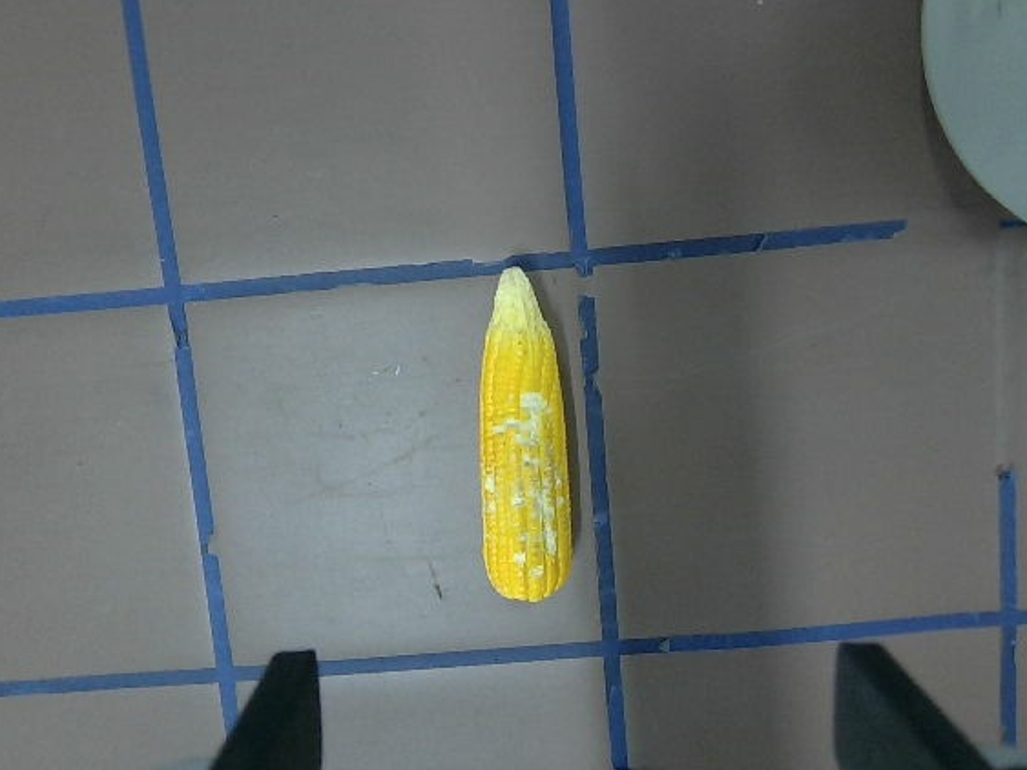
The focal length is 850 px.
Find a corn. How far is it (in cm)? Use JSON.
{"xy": [522, 407], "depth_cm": 44.3}
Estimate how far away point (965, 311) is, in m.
0.477
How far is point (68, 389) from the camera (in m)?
0.497
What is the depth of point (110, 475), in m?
0.504
